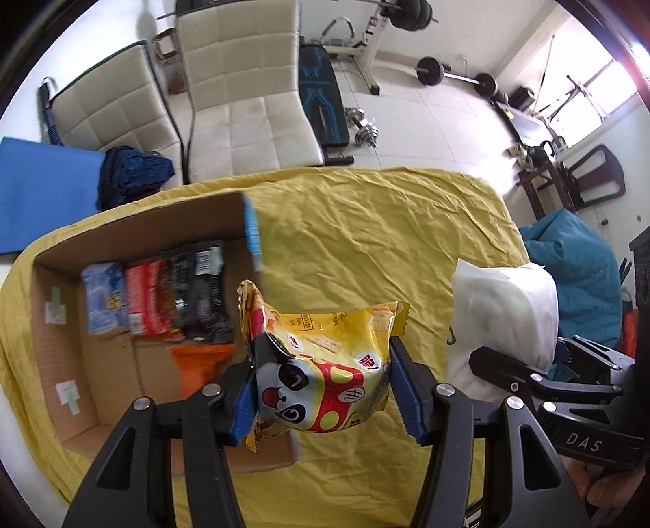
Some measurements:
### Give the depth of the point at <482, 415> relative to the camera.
Approximately 62 mm.

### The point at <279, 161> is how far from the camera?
Looks like 670 mm.

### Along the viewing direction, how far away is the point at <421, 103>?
1408 mm from the camera.

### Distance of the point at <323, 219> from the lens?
That's 318 mm.

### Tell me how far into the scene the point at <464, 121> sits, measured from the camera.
Around 1460 mm.

